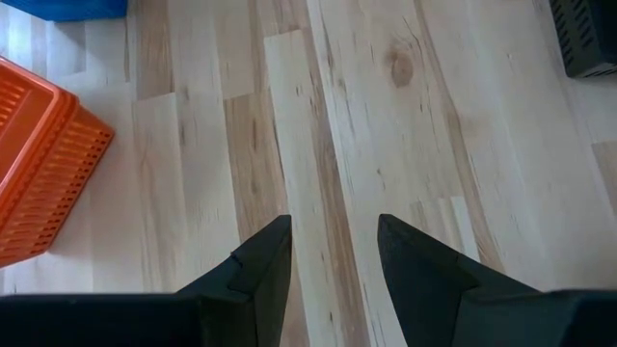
How far forward of the tool tip is the orange basket near (54,138), along the tool axis?
=> 127 mm
How far forward of the tool tip is the black basket near (585,17), along the tool axis?
=> 131 mm
Do I correct left or right to get aligned with the orange basket near (54,138)?
=> left
The gripper should point straight at the black basket near (585,17). How far must it move in each in-plane direction?
=> right by 170 mm; up by 84 mm
